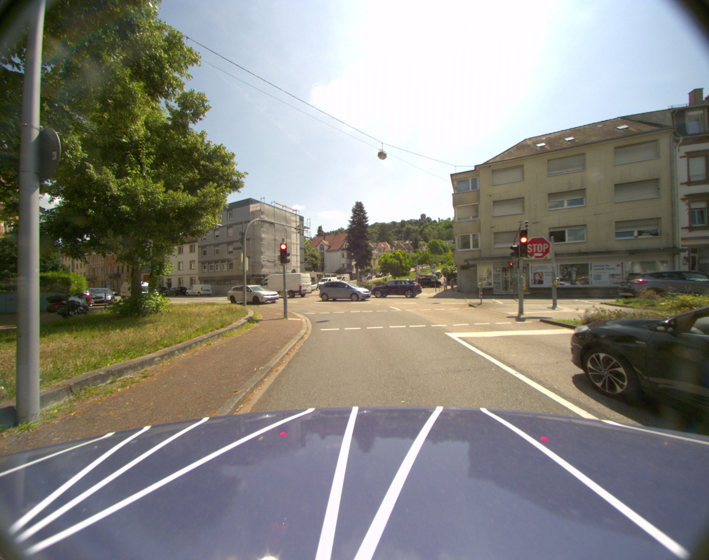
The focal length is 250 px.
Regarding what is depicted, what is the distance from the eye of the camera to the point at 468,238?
27.9 m

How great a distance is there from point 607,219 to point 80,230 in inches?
1238

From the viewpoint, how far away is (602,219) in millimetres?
20099

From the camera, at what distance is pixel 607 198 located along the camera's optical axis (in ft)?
65.5

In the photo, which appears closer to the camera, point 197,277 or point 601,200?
point 601,200

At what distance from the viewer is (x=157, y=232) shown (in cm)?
912

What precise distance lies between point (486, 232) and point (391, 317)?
705 inches

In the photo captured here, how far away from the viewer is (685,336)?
2.43m

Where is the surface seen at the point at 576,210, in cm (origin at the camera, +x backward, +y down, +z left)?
(-2078, -604, -1841)

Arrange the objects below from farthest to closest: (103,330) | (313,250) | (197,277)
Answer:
(313,250) > (197,277) > (103,330)

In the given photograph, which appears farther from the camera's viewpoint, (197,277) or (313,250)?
(313,250)

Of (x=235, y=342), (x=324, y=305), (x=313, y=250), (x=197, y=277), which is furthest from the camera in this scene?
(x=313, y=250)

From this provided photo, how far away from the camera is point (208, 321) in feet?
28.3

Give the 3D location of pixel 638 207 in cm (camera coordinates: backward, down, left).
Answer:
(-1921, -579, -2177)

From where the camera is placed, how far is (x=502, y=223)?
23083 mm

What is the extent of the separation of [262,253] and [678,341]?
39903 mm

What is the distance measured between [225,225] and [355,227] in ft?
123

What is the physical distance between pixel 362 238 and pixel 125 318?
62648mm

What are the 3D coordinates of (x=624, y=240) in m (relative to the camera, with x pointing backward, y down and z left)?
(-19.56, -3.33, -21.07)

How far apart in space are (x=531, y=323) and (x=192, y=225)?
41.7ft

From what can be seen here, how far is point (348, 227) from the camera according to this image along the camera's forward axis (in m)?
71.7

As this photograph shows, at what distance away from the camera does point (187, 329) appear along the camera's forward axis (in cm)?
693
